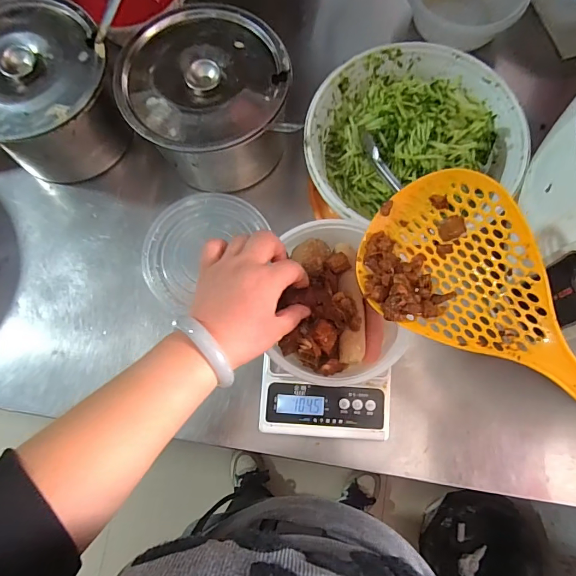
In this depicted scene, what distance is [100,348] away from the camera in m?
0.527

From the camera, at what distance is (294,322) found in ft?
1.237

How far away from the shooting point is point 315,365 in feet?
1.269

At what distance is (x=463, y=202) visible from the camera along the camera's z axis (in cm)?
34.6

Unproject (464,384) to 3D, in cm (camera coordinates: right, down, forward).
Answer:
(21.6, 11.8, 48.1)

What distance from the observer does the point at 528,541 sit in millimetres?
928

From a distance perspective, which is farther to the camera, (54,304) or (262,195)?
(262,195)

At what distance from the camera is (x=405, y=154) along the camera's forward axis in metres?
0.481

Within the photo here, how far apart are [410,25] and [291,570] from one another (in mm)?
770

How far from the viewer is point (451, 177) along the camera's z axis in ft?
1.123

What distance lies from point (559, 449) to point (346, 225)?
14.01 inches

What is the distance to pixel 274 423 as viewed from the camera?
0.463 metres

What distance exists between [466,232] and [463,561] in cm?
111.2

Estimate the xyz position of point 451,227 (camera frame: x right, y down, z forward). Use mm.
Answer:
(141, -50, 356)

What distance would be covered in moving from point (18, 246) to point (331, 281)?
43.1cm

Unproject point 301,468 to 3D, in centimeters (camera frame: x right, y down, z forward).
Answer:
(4.3, 57.3, 124.2)

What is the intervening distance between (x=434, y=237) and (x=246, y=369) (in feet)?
0.867

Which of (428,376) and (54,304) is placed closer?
(428,376)

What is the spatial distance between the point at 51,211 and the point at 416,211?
486 mm

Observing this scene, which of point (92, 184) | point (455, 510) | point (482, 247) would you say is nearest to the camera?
point (482, 247)

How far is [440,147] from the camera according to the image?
0.471m

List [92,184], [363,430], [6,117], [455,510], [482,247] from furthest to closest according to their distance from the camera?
[455,510], [92,184], [6,117], [363,430], [482,247]

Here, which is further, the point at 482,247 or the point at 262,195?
the point at 262,195
